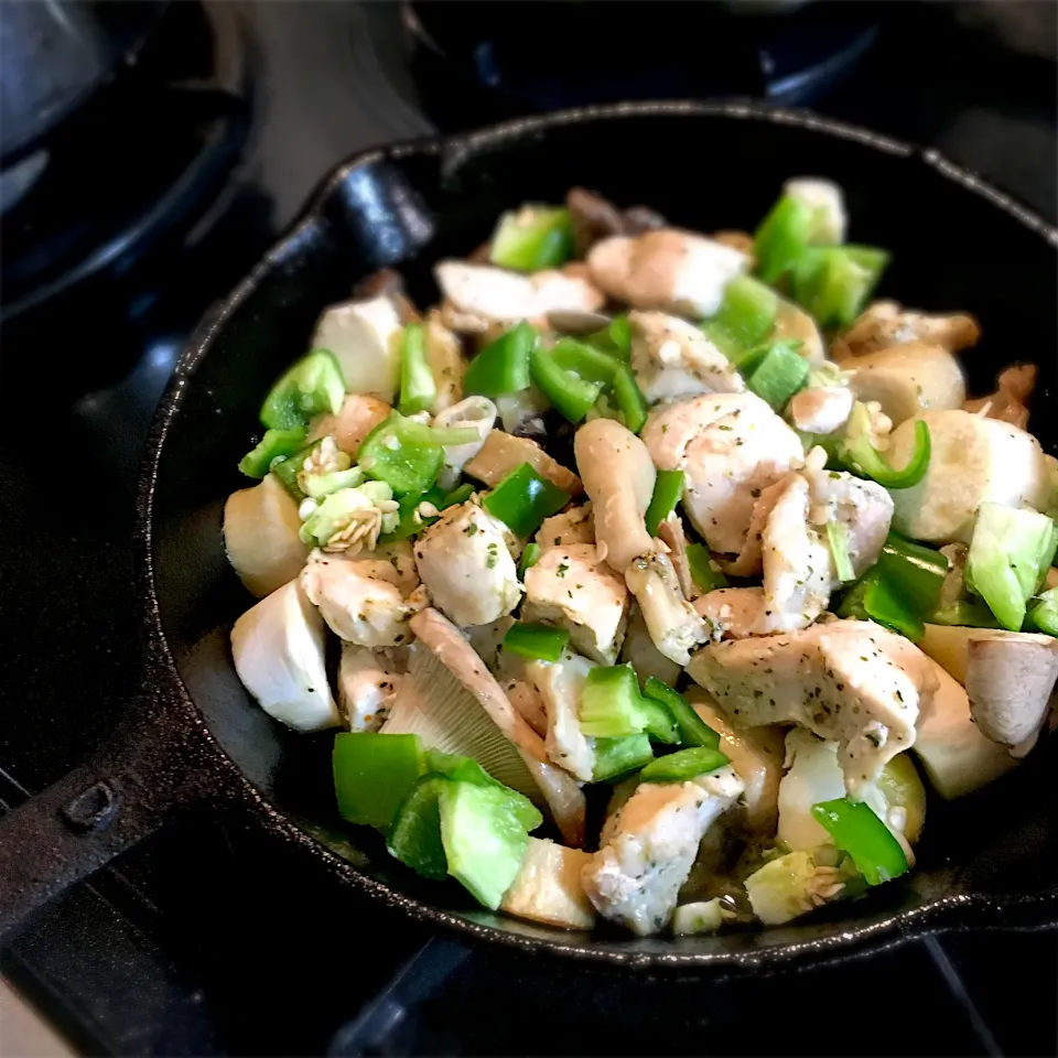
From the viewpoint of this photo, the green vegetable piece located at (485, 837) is 14 inches away.
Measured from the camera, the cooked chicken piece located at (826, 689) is 14 inches away.
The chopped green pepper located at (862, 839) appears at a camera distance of 14 inches.
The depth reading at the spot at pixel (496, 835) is 14 inches.
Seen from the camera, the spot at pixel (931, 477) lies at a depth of 16 inches.
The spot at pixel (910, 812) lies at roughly 15 inches from the camera.
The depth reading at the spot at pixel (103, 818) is 13 inches.
